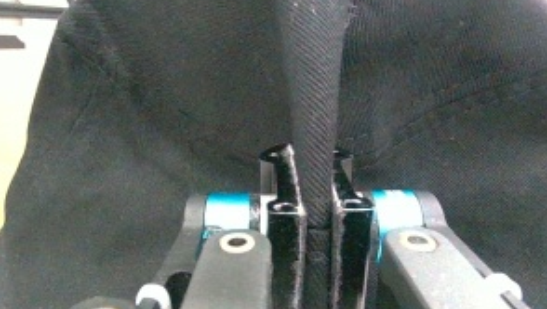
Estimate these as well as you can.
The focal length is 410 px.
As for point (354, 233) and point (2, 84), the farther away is point (2, 84).
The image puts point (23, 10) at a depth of 1073 mm.
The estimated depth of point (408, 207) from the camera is 83 mm.
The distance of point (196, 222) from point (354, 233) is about 32 mm.
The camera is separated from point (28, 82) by 1716 mm.
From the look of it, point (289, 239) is 82 mm from the camera.
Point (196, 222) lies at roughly 82 mm from the camera.
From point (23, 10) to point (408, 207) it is 1280 mm.
